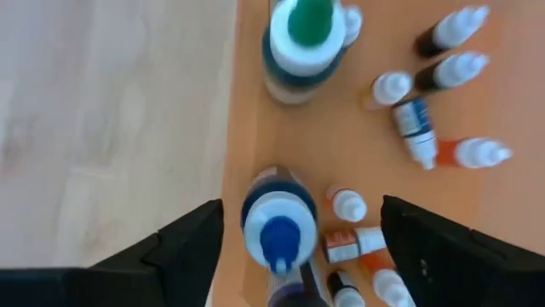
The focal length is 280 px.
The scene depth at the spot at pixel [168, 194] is 7.5 in.
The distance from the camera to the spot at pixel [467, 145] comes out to 6.5 in.
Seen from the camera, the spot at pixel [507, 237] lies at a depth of 7.6 in.
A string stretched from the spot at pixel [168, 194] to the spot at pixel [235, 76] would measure 3.7 in.
